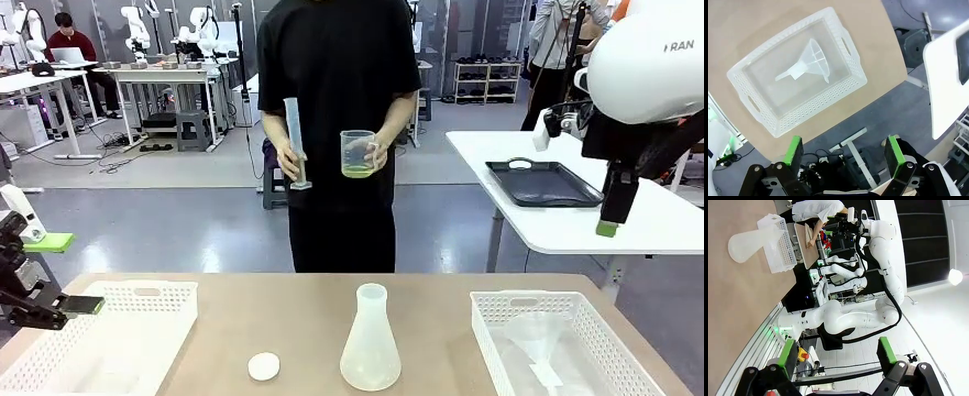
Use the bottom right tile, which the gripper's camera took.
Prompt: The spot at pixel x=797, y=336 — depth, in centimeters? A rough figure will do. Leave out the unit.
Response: 88

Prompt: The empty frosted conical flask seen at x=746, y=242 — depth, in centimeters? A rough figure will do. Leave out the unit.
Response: 37

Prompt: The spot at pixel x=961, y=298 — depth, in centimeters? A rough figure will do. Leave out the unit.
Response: 332

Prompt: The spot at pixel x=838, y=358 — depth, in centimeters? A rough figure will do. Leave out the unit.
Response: 292

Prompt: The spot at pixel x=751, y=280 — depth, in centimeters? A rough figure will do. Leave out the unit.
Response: 48

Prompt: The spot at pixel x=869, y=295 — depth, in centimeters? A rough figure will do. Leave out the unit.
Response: 510

